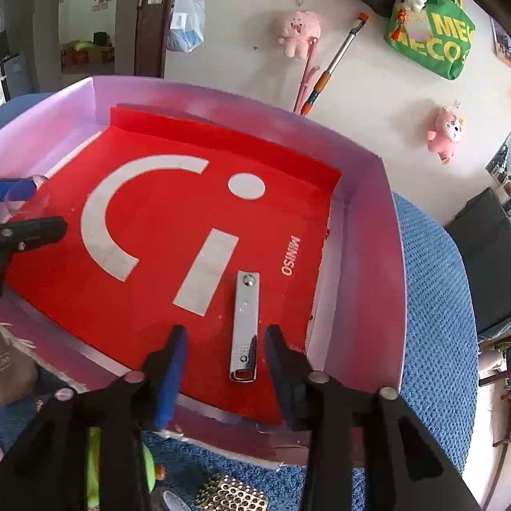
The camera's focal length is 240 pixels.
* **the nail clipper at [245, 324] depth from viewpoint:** 133 millimetres.
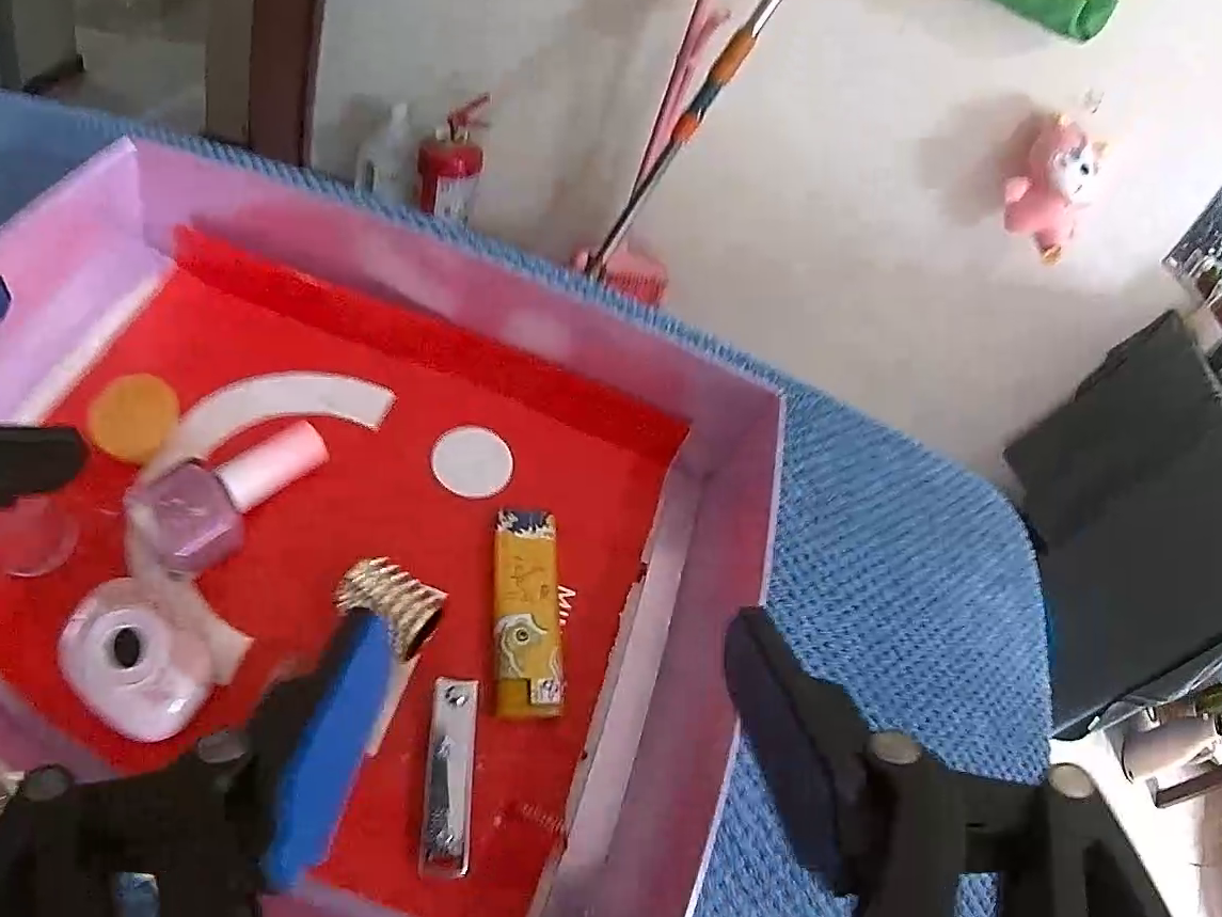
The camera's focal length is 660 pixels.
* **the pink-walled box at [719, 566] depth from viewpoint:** 217 millimetres.
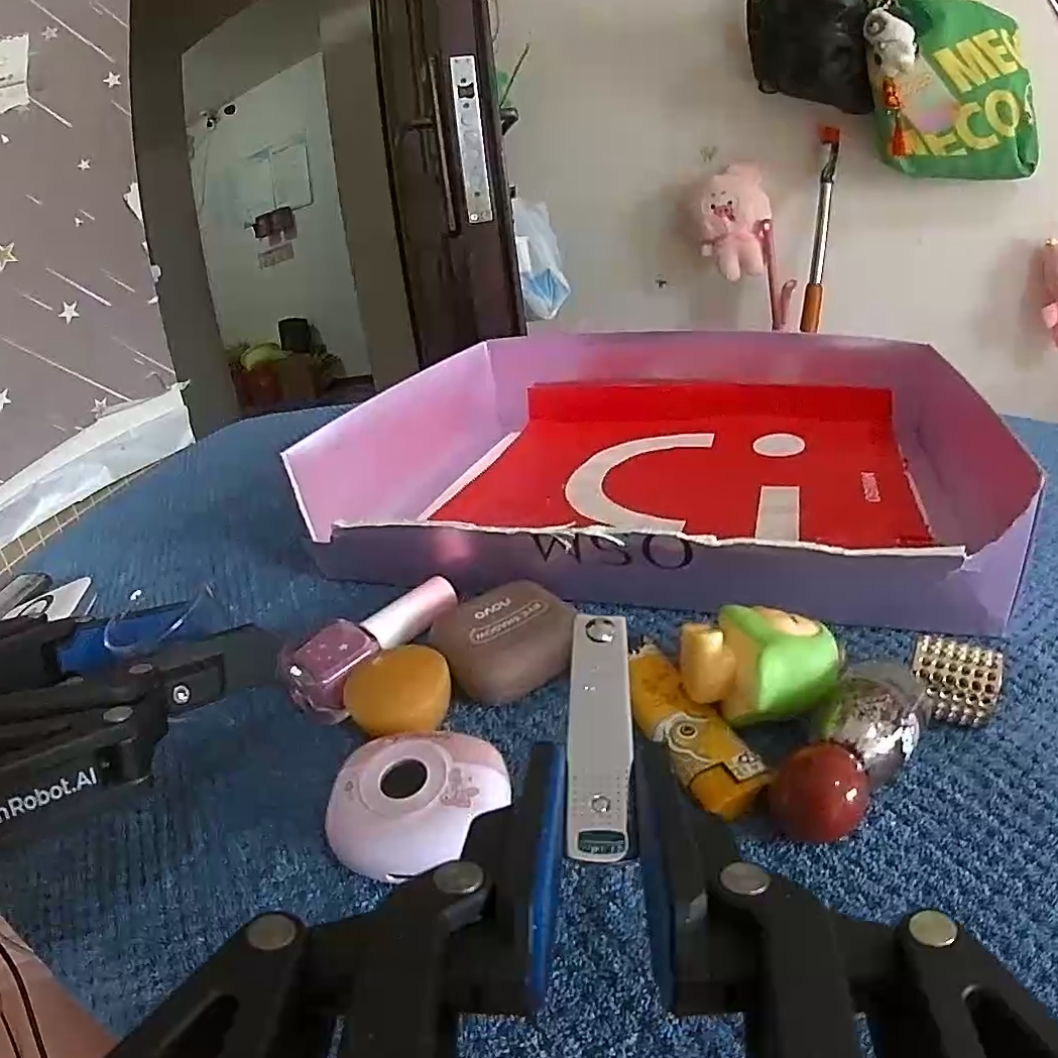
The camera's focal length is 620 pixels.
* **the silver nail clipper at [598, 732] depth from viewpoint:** 121 millimetres.
